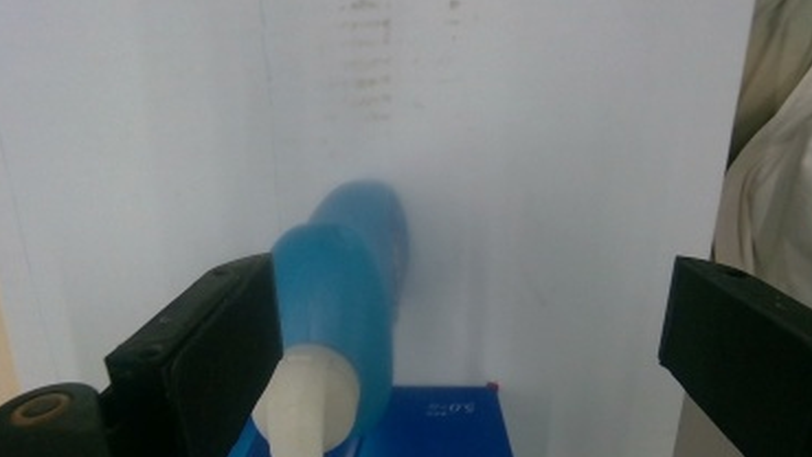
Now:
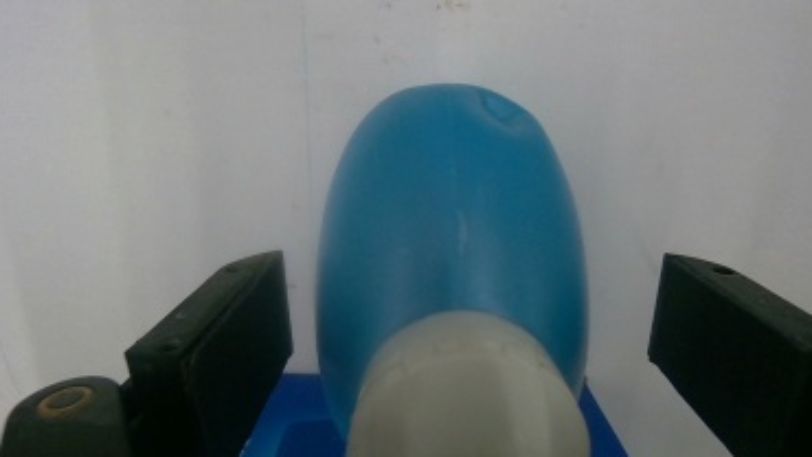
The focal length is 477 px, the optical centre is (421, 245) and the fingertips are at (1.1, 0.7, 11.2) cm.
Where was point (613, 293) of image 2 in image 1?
[513, 319]
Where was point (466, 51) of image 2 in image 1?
[388, 148]
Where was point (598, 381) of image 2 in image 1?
[507, 390]
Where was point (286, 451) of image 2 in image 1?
[251, 454]
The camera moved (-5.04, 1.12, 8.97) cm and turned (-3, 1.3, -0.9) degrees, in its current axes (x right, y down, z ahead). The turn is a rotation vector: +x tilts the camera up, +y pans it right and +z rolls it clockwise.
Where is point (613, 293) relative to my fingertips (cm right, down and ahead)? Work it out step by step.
Match in image 1: (513, 319)
Lens distortion: small
With the camera's turn undone = (513, 319) rotated by (3, -1.3, 0.9) degrees = (500, 295)
Parallax in x = 500 - 613 = -113 px
Pixels from centre = 500 - 421 = 79 px
Depth = (focal length × move right - pixels from centre × move ahead) / parallax = (477 × (-5.04) - 79 × 8.97) / (-113) = (-2404.08 - 708.63) / (-113) = -3112.71 / (-113) = 27.5 cm
Right of the camera = (x - centre x) × depth / focal length = (613 - 421) × 27.5 / 477 = 11.1 cm
Down from the camera = (y - centre y) × depth / focal length = (293 - 245) × 27.5 / 477 = 2.8 cm
From the fingertips = (right, down, depth) - fingertips = (11.1, 2.8, 27.5) - (1.1, 0.7, 11.2) = (10.0, 2.1, 16.3) cm
If I closed now, would that point be between the fingertips? no
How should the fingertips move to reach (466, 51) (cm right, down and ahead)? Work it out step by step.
Match in image 1: (388, 148)
Lens distortion: small
With the camera's turn undone = (388, 148) rotated by (3, -1.3, 0.9) degrees = (378, 121)
Parallax in x = 378 - 466 = -88 px
Pixels from centre = 378 - 421 = -43 px
Depth = (focal length × move right - pixels from centre × move ahead) / parallax = (477 × (-5.04) - (-43) × 8.97) / (-88) = (-2404.08 - (-385.71)) / (-88) = -2018.37 / (-88) = 22.9 cm
Right of the camera = (x - centre x) × depth / focal length = (466 - 421) × 22.9 / 477 = 2.2 cm
Down from the camera = (y - centre y) × depth / focal length = (51 - 245) × 22.9 / 477 = -9.3 cm
From the fingertips = (right, down, depth) - fingertips = (2.2, -9.3, 22.9) - (1.1, 0.7, 11.2) = (1.1, -10.0, 11.7) cm
If I closed now, would that point be between the fingertips? no
